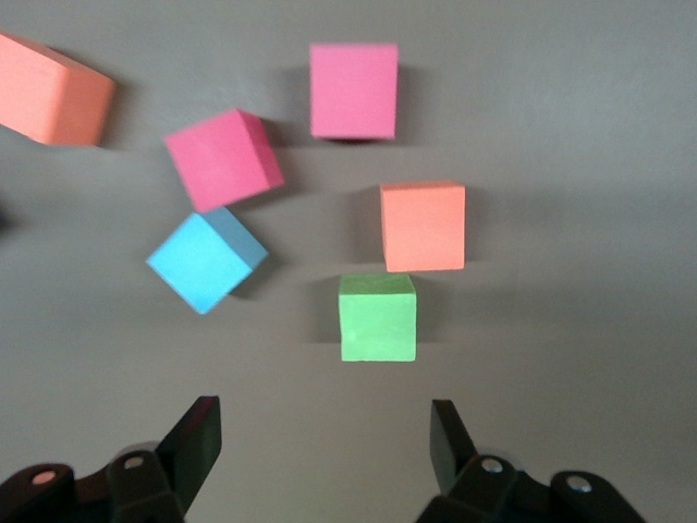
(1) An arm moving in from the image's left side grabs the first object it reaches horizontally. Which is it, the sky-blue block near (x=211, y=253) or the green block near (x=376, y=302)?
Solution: the sky-blue block
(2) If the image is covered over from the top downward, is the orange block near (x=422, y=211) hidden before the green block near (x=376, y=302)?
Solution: yes
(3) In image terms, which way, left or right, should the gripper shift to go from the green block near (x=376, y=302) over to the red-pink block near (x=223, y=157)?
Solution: left
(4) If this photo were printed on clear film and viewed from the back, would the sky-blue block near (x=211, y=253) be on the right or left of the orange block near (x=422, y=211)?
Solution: right
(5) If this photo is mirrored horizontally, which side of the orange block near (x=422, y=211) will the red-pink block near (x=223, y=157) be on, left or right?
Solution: right
